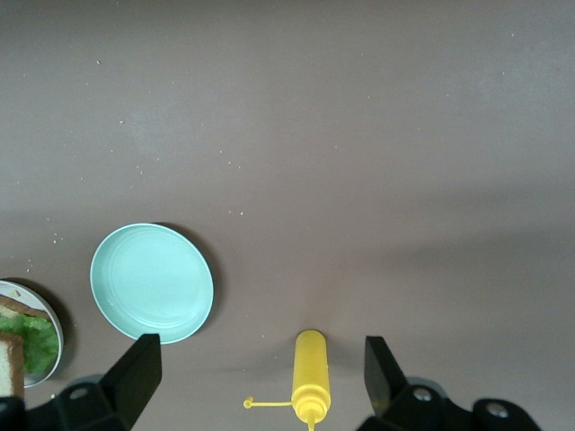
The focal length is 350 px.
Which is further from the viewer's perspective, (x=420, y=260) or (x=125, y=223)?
(x=125, y=223)

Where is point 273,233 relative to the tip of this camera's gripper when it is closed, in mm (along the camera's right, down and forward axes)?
(-14, -35, 360)

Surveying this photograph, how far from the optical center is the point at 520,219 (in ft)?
1.583

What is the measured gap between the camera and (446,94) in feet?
1.512

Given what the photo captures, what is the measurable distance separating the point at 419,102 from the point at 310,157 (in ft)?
0.536

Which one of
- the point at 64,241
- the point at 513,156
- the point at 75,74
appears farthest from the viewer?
the point at 64,241

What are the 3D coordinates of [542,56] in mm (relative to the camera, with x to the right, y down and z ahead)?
(323, -206, 440)

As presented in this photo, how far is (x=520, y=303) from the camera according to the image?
0.506 meters

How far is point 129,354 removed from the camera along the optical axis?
129 millimetres

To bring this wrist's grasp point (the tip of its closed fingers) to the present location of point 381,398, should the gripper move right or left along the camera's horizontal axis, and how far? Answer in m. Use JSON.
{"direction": "right", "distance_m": 0.043}

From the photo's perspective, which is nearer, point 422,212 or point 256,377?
point 422,212

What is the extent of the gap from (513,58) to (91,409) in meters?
0.553

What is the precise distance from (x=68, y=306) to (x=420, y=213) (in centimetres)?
59.4

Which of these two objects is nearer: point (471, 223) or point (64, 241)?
point (471, 223)

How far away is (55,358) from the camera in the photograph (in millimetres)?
589

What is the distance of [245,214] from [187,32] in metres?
0.267

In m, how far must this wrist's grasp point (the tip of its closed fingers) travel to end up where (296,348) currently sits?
0.395

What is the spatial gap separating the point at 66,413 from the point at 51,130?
561 millimetres

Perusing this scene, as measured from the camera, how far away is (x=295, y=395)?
1.383ft

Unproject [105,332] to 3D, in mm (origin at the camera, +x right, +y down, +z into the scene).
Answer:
(-316, 199, 591)

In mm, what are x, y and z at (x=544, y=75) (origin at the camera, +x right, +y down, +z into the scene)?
(329, -182, 444)

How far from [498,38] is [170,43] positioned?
0.438 meters

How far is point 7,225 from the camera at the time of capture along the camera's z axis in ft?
1.870

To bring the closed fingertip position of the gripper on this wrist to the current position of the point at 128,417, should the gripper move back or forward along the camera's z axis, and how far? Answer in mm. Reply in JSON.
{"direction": "back", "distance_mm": 45}

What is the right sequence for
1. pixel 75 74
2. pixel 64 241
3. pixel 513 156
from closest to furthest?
pixel 513 156
pixel 75 74
pixel 64 241

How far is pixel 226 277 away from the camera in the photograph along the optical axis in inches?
21.52

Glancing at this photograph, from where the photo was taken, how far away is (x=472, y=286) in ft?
1.665
